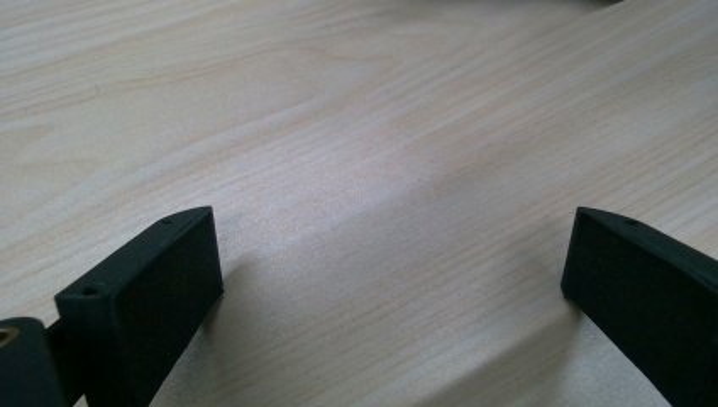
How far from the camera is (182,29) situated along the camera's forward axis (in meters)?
0.19

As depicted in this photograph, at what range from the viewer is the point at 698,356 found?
0.07 meters

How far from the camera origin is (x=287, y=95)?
0.17 metres

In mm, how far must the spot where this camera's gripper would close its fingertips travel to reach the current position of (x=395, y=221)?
27

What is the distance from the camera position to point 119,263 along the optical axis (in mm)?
70

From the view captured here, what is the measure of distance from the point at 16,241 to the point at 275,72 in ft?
0.40

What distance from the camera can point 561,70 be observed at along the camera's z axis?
0.586 feet

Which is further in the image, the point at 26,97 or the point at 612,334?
the point at 26,97

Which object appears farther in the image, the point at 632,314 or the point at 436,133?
the point at 436,133

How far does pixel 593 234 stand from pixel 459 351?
56 millimetres

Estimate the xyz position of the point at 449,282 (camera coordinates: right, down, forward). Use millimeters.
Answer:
(32, 28, 130)

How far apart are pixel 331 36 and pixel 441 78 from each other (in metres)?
0.06

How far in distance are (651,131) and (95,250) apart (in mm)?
233

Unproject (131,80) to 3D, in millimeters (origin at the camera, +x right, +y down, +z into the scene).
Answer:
(-108, -58, 172)

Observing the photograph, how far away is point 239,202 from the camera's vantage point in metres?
0.14

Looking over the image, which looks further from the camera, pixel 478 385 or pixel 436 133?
pixel 436 133

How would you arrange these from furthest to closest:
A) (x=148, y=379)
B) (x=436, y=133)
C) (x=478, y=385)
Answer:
(x=436, y=133)
(x=478, y=385)
(x=148, y=379)

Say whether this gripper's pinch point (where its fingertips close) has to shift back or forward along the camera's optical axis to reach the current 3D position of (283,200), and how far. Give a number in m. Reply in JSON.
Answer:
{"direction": "forward", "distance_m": 0.031}

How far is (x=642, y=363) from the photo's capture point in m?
0.08

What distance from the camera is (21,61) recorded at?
0.580 feet

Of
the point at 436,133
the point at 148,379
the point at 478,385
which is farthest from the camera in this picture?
the point at 436,133

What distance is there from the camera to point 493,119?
0.16 m

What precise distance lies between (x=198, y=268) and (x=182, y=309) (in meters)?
0.01

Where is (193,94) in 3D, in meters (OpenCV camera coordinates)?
(-0.076, -0.050, 0.168)

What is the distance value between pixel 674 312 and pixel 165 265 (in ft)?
0.33

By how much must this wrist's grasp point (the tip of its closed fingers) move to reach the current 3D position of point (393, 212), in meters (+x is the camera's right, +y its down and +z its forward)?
(0.004, -0.004, 0.029)

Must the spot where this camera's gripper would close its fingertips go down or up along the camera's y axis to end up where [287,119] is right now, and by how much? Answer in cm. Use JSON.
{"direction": "up", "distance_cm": 4.5}
